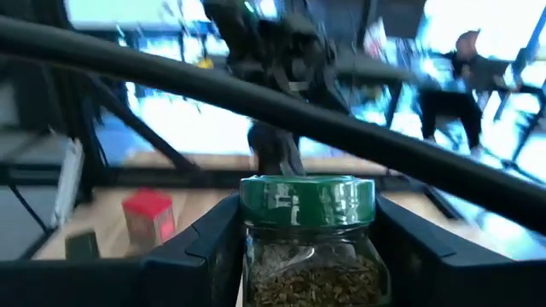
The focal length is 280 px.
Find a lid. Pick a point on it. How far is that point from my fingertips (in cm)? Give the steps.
Where the fingertips would meet: pixel (303, 201), depth ≈ 10.9 cm
Lid: pixel (307, 202), depth ≈ 7.2 cm
Forward = object depth - fingertip depth = 7.2 - 10.9 = -3.7 cm
Right of the fingertips ≈ -0.3 cm
Down from the fingertips ≈ -0.6 cm
Straight-line distance = √(forward² + right² + down²) = √((-3.7)² + (-0.3)² + (-0.6)²) = 3.8 cm
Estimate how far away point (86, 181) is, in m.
0.545
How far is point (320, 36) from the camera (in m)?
0.363
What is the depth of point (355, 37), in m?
1.478
